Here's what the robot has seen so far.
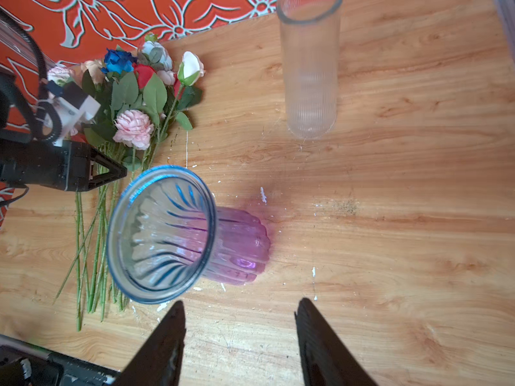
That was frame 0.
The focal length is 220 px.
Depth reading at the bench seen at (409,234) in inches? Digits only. 12.5
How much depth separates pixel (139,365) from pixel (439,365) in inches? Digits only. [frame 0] 8.5
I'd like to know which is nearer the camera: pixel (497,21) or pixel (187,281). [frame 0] pixel (187,281)
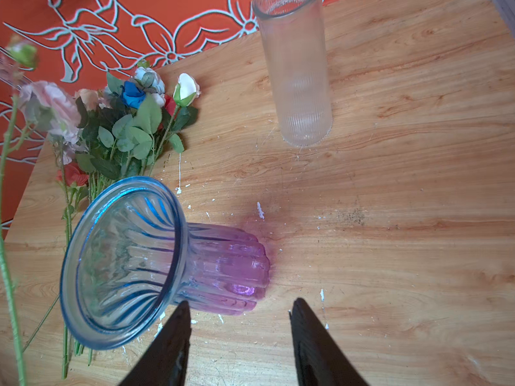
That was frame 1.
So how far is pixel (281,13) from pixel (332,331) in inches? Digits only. 12.9
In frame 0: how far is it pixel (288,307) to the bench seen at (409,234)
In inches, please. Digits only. 7.7
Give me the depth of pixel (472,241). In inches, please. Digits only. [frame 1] 10.5
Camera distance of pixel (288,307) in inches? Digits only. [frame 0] 13.0
